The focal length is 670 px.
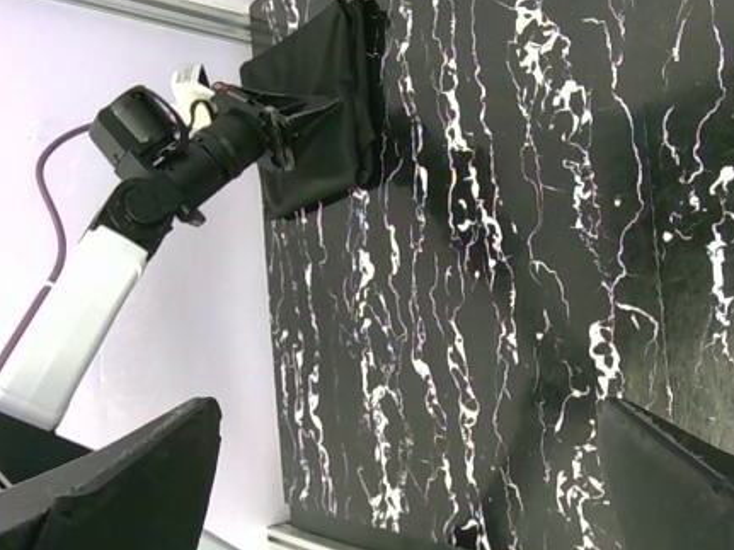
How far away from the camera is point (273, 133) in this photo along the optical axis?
0.691m

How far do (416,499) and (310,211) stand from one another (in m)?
0.375

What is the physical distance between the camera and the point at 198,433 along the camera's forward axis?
13.7 cm

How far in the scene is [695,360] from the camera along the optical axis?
1.418 ft

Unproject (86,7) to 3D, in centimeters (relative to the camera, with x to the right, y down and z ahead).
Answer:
(-35.7, -34.0, 90.1)

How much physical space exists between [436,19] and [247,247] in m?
0.450

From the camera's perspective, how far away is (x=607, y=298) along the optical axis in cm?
49.1

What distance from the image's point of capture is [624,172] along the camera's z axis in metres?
0.484

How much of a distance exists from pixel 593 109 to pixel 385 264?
11.28 inches

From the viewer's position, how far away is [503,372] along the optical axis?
578 millimetres

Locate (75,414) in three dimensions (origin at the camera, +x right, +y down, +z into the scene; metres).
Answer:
(-0.354, 0.171, 0.824)

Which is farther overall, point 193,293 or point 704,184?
point 193,293

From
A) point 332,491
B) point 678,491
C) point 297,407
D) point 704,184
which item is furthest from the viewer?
point 297,407

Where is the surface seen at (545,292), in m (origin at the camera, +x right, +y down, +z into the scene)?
(0.147, 0.014, 0.540)

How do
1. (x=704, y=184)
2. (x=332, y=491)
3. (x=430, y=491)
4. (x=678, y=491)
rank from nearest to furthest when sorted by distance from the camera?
(x=678, y=491) → (x=704, y=184) → (x=430, y=491) → (x=332, y=491)

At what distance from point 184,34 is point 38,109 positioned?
0.233 m

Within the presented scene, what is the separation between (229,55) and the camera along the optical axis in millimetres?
1009

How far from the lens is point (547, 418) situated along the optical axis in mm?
535

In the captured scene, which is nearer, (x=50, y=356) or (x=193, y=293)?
(x=50, y=356)

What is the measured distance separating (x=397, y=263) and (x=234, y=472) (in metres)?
0.423

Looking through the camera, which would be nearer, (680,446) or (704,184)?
(680,446)

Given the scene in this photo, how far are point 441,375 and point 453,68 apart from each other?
29.0cm

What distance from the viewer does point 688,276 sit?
439mm
